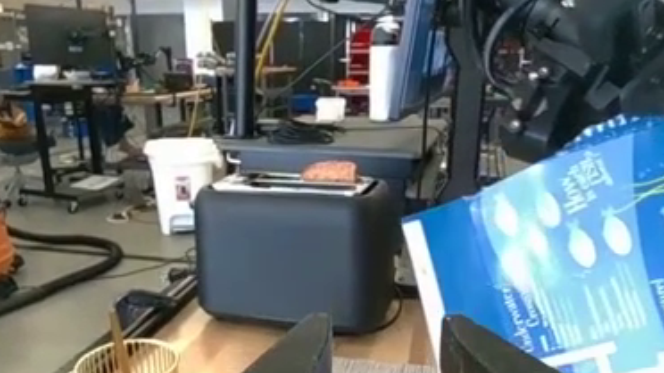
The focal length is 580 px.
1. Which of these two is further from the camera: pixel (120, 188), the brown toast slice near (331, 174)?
pixel (120, 188)
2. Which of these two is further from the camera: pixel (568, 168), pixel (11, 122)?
pixel (11, 122)
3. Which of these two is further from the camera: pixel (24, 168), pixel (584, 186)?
pixel (24, 168)
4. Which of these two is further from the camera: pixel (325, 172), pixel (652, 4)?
pixel (325, 172)
